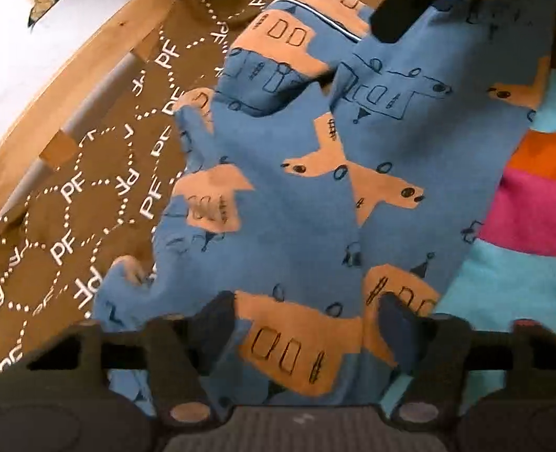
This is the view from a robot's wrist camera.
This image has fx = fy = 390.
I'd like the distance from the camera to the spot at pixel (423, 220).
Answer:
Approx. 19 cm.
For the log: distance between the blue pants at (302, 167) and the brown blanket at (103, 177)?
Answer:
Approx. 27 cm.
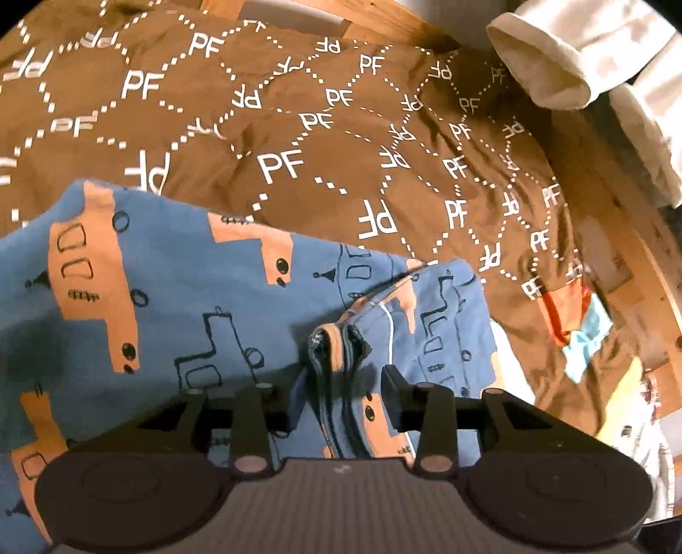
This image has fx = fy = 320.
I'd like the distance from the camera to the brown bedspread at (323, 141).
Answer:
Approx. 22 cm.
For the log: distance between the pants at (333, 349) and the spot at pixel (493, 349)?
Answer:
Approx. 15 cm.
